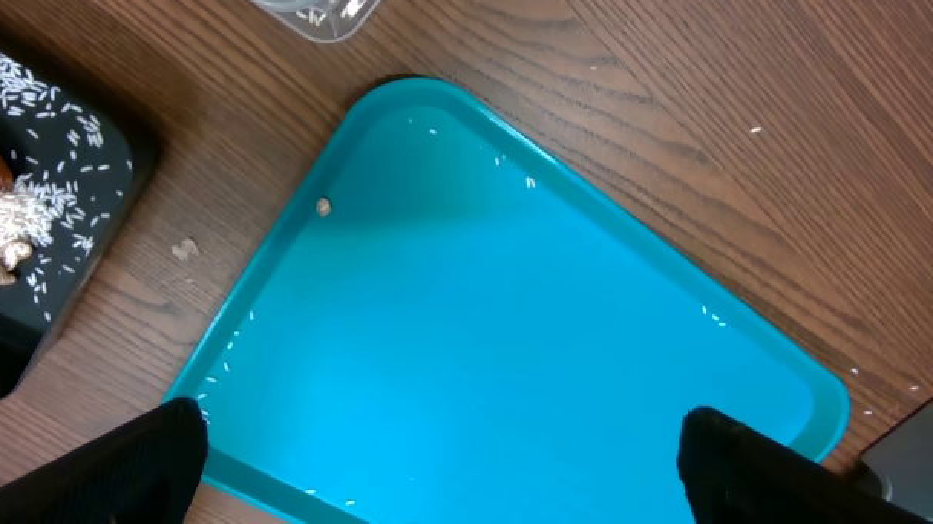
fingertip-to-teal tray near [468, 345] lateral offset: Right 1.6 cm.
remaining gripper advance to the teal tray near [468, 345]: 19.5 cm.
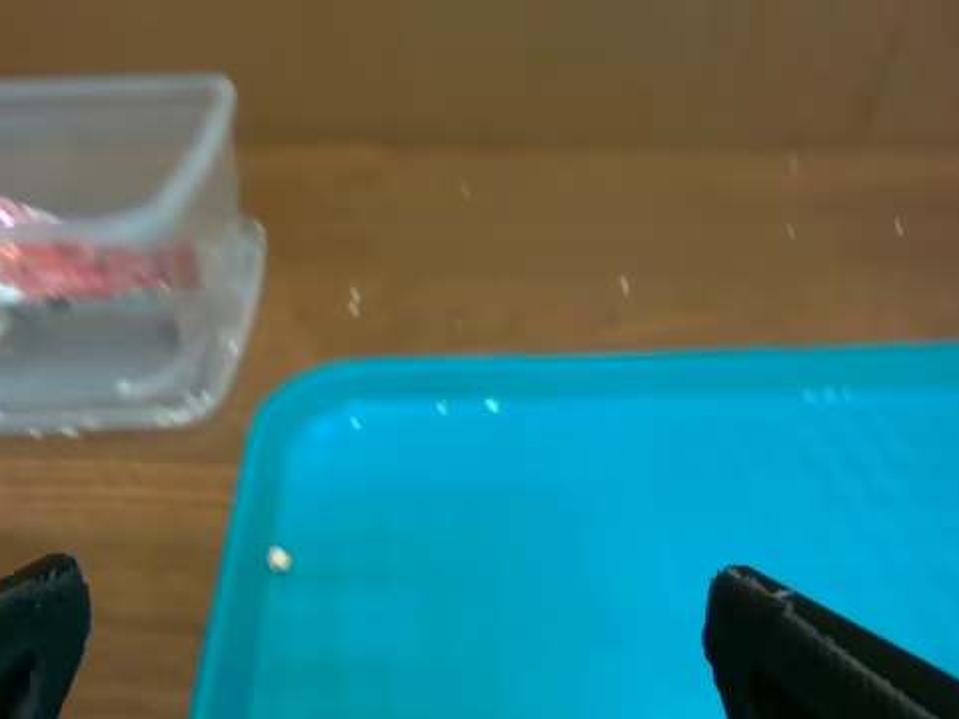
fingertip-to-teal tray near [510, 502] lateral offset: Right 4.5 cm.
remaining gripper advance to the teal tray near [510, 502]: 14.1 cm.
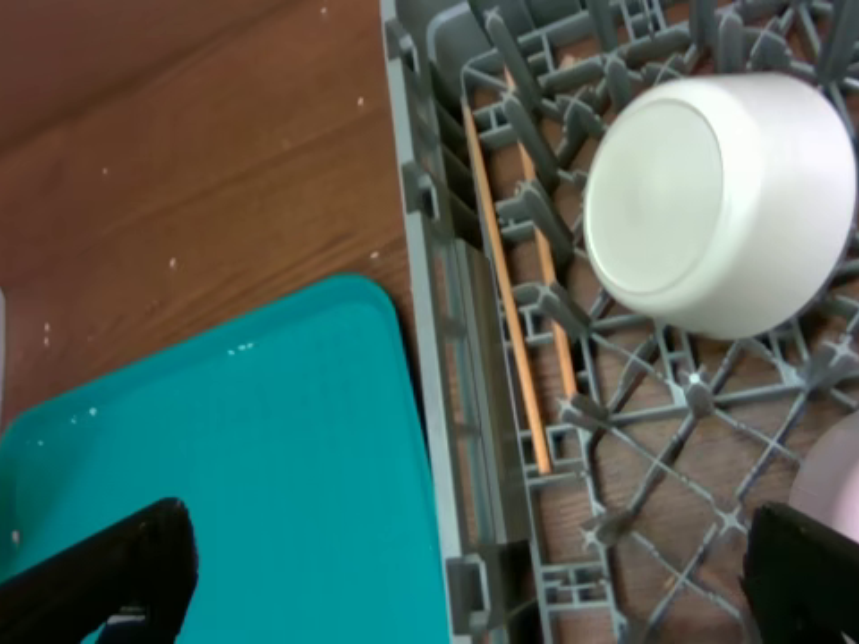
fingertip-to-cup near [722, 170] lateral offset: Right 9.2 cm.
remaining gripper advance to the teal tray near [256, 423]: 27.4 cm.
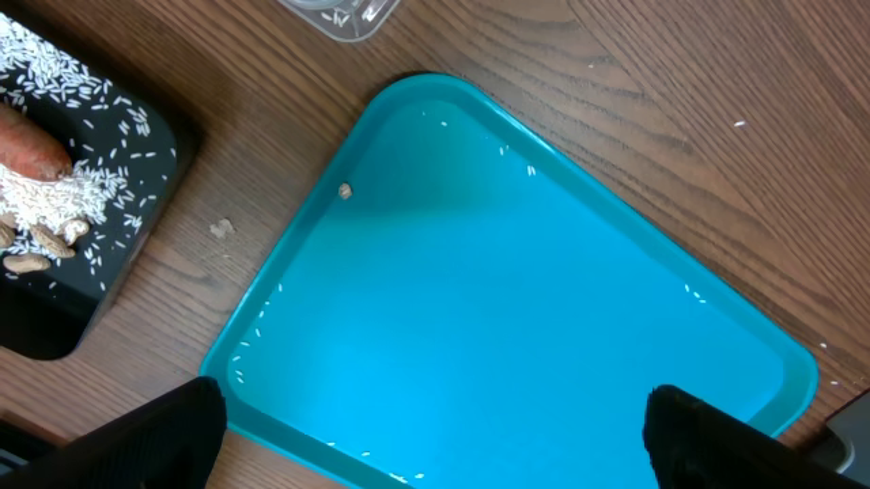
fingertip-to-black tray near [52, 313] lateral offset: Left 26.4 cm.
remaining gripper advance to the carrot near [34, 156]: 17.8 cm.
